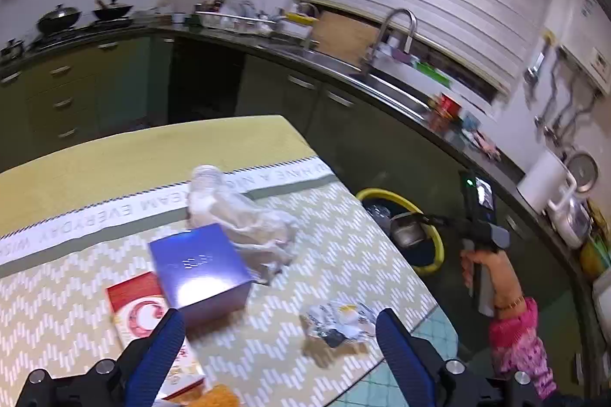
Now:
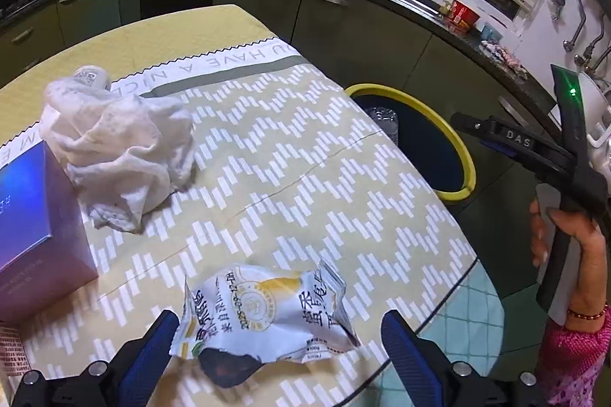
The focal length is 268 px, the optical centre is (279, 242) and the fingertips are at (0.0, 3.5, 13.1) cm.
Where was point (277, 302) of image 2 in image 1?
[347, 315]
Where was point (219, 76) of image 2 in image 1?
[287, 188]
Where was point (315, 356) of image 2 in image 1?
[362, 340]
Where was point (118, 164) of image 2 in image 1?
[267, 247]
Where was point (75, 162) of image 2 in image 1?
[234, 239]
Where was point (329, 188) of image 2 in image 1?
[358, 268]
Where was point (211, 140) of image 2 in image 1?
[296, 236]
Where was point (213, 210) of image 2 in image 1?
[305, 276]
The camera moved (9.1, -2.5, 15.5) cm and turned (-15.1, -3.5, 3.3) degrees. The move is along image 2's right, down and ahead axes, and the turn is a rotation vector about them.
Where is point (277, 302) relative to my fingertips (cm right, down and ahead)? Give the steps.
Same point in image 1: (347, 315)
Lens distortion: too large to triangulate
Depth ~ 11.1 cm
Right of the camera = (x - centre x) * depth / focal length = (277 - 279) * 11.1 / 268 = -0.1 cm
Down from the camera = (y - centre y) * depth / focal length = (302 - 242) * 11.1 / 268 = 2.5 cm
Offset = (right, down, depth) - fingertips = (-0.1, 2.5, 11.1) - (0.0, 3.5, 13.1) = (-0.1, -1.0, -2.0) cm
If I closed now, would that point be between the fingertips? maybe
